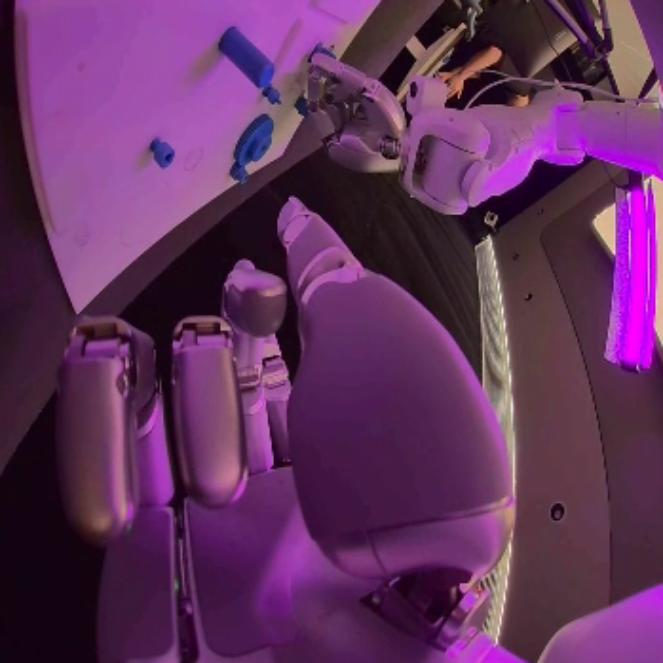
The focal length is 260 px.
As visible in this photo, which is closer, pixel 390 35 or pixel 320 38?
pixel 320 38

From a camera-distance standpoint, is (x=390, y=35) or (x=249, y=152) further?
(x=390, y=35)

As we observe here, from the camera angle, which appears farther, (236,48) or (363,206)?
(363,206)

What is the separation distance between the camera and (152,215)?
7.64 inches

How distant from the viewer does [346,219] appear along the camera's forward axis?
1080mm

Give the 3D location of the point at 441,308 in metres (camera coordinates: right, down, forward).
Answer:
(0.670, -0.106, 1.475)

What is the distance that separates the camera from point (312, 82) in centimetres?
23.4

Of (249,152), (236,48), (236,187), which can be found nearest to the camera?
(236,48)

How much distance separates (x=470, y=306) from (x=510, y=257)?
0.76 metres

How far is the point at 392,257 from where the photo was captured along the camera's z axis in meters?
1.25

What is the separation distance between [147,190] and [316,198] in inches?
34.56

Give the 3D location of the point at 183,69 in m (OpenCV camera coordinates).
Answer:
(-0.082, -0.118, 0.098)

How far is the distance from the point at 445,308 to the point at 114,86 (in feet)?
5.47

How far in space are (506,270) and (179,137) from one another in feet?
8.53

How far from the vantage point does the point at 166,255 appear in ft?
0.96

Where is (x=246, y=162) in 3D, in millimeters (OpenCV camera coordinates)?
(-105, -169, 279)

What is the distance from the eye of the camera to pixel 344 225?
1.05 m

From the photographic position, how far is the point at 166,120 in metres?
0.12

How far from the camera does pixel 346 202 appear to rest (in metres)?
1.12

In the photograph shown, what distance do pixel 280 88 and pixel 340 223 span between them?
833 mm

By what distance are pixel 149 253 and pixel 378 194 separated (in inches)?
53.21

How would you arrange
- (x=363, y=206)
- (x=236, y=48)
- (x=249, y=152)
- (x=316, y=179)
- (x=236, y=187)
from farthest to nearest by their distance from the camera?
1. (x=363, y=206)
2. (x=316, y=179)
3. (x=236, y=187)
4. (x=249, y=152)
5. (x=236, y=48)

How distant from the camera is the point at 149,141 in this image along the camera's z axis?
116 millimetres
